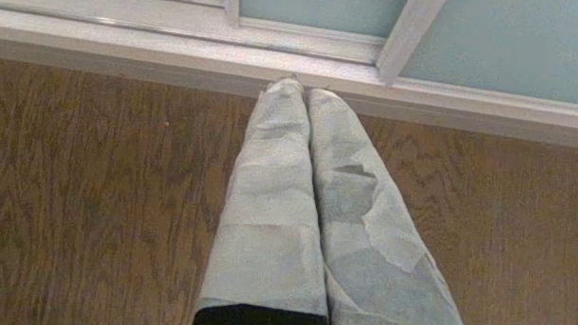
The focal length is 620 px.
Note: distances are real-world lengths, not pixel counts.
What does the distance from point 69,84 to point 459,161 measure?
1.507 ft

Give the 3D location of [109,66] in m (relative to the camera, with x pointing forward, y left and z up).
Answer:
(0.693, 0.207, 0.110)

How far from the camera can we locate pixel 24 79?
695mm

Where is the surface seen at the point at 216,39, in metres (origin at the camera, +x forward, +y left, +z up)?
(0.658, 0.079, 0.133)

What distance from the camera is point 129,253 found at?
66.1 centimetres

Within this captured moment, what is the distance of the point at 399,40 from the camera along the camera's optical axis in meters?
0.568

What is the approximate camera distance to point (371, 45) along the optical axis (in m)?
0.655

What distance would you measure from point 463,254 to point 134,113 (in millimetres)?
400

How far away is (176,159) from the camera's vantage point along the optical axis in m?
0.691

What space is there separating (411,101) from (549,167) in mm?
184

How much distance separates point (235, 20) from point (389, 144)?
0.742ft

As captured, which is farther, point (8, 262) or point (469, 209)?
point (469, 209)

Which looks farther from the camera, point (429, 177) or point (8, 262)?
point (429, 177)

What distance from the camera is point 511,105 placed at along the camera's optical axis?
0.661 meters

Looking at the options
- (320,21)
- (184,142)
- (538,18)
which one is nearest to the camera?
(538,18)

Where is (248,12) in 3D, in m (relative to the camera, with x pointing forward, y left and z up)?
(0.635, 0.044, 0.155)

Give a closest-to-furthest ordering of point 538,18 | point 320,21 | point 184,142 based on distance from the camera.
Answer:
point 538,18
point 320,21
point 184,142

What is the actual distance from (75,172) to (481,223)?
0.457 metres

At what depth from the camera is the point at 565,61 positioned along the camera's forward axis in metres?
0.569

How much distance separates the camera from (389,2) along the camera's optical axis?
0.577 meters

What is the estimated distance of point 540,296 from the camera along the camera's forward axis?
2.288 ft

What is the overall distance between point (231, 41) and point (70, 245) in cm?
28.1
